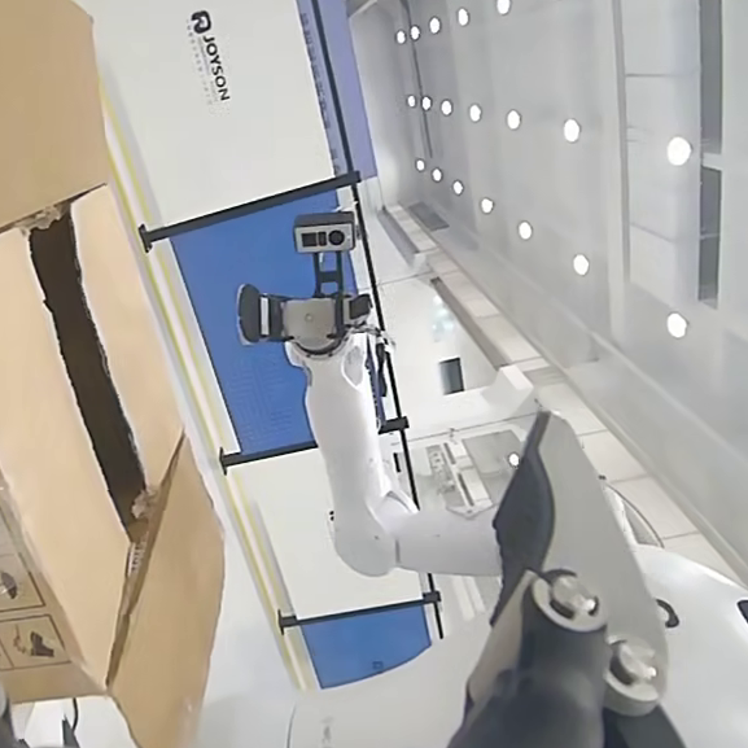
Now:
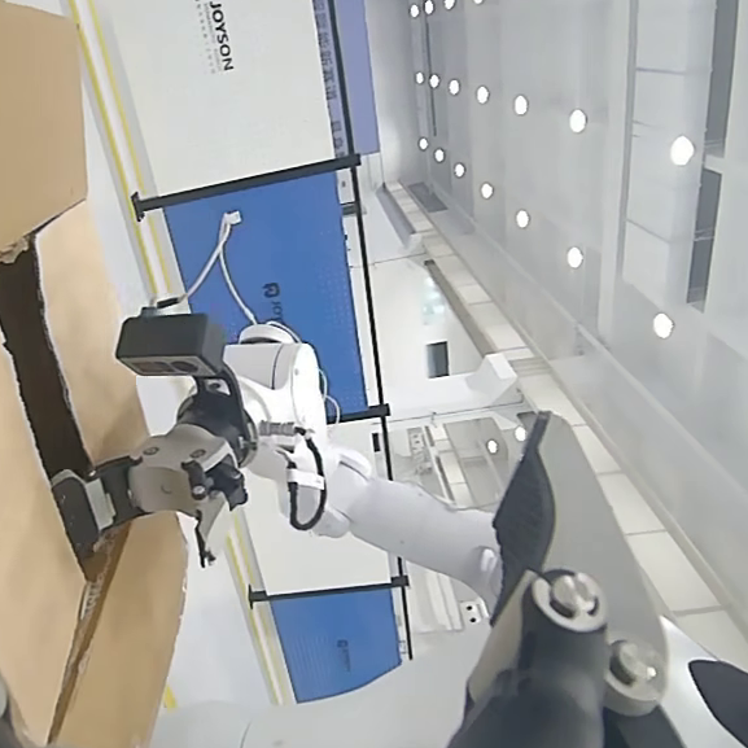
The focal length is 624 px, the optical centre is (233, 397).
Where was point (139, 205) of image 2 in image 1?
[146, 236]
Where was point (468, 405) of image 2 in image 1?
[486, 419]
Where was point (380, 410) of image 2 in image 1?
[399, 423]
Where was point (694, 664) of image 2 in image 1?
[743, 603]
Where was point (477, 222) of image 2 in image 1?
[480, 237]
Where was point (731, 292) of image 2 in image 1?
[743, 287]
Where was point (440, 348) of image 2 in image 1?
[453, 364]
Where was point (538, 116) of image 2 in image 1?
[532, 129]
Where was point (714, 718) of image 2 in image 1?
out of view
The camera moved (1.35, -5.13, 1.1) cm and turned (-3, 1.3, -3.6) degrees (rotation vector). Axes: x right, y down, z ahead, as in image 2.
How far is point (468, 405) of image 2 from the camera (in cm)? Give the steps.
Same point in image 1: (486, 419)
Lens distortion: small
Without the rotation = (486, 419) rotated by (3, -1.3, 3.6) degrees = (469, 402)
Shift in y = 402 - 405 = -3 px, too small to triangulate
Depth by eye ≈ 649.3 cm
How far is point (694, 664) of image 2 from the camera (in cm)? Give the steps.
Same point in image 1: (743, 603)
Lens distortion: too large to triangulate
Depth by eye ≈ 49.7 cm
